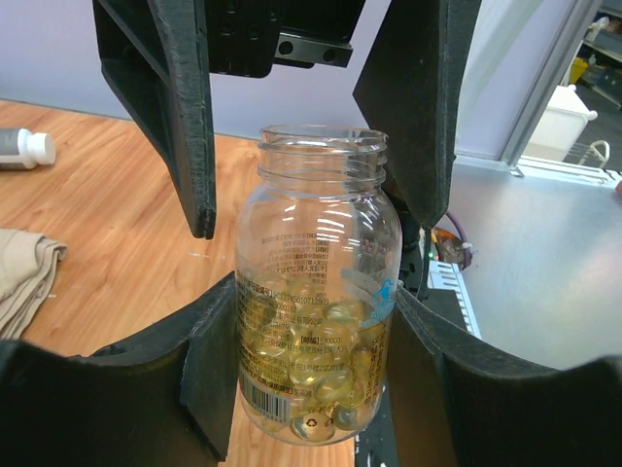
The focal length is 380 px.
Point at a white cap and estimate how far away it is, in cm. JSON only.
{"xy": [40, 143], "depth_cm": 47.6}
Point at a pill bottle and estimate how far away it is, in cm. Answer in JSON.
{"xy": [318, 243], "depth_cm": 9.8}
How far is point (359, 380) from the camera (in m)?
0.109
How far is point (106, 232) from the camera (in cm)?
42.3
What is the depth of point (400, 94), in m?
0.136
